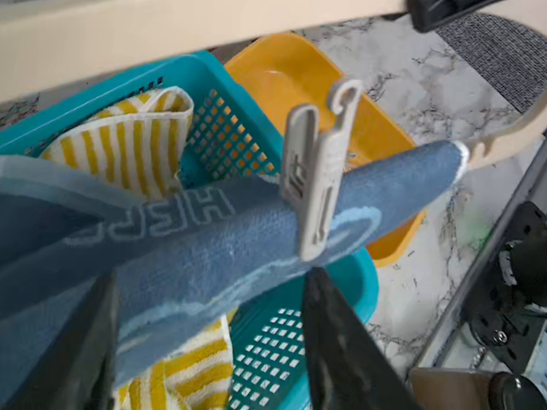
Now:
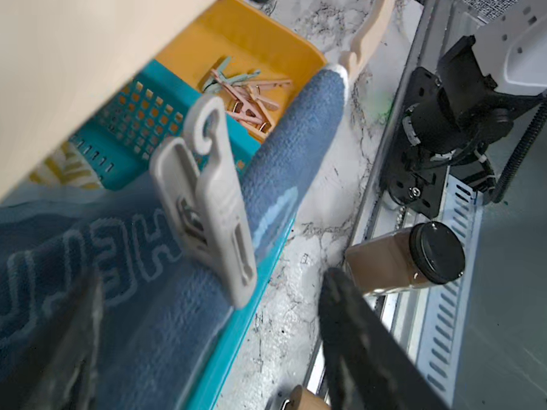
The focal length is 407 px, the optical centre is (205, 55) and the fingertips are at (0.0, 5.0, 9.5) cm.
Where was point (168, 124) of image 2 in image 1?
[251, 160]
